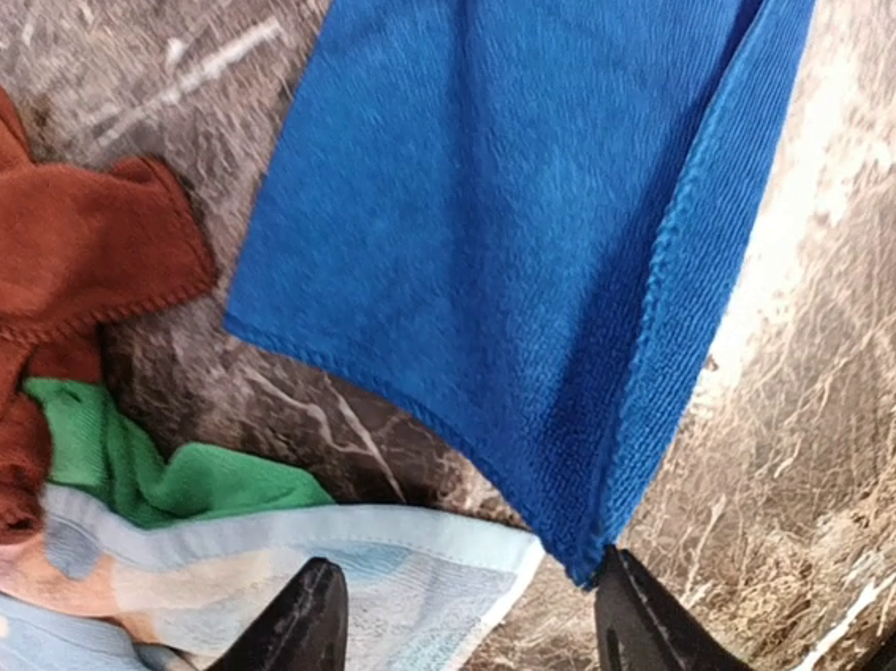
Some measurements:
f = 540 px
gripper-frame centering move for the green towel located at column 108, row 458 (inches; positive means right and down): [-5.3, +1.5]
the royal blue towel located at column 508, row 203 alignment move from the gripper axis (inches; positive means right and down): [+0.4, -2.0]
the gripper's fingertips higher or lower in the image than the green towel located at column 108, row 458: lower
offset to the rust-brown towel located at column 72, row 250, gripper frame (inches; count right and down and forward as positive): [-5.4, -1.5, +3.3]
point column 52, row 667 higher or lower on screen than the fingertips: lower
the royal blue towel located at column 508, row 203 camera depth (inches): 5.4
